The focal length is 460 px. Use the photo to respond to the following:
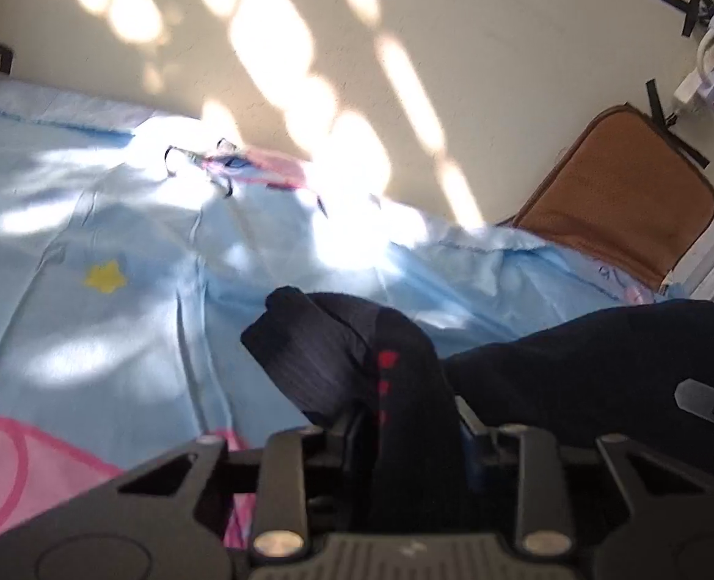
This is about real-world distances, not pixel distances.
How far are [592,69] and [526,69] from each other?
0.09 meters

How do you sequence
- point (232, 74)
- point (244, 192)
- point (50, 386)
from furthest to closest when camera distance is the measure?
point (232, 74) → point (244, 192) → point (50, 386)

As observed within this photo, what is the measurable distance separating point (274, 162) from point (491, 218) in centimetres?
30.2

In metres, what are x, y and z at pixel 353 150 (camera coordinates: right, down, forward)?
(-0.006, -0.160, 0.506)

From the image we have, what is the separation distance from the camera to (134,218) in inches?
11.39

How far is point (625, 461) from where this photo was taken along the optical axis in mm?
76

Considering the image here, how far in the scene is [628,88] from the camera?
1.540 feet

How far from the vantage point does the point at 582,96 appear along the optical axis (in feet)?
1.57

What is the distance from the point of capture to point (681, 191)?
0.56 metres

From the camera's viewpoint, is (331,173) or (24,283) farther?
(331,173)

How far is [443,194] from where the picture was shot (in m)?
0.56

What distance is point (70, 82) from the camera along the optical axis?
39.6cm

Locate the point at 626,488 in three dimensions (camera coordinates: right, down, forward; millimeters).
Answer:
(48, 36, 65)

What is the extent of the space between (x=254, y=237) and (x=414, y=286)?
134 millimetres

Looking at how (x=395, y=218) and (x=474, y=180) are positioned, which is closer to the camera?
(x=395, y=218)

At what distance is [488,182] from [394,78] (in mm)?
184

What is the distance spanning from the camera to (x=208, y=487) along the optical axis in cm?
7.7

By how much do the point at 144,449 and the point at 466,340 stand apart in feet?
0.80

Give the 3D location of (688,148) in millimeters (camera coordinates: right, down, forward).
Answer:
(494, -223, 529)

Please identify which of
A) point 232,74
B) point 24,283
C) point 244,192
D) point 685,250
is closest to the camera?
point 24,283

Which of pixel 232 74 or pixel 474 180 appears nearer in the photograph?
pixel 232 74

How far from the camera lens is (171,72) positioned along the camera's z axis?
0.42m

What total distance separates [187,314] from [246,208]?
0.14m
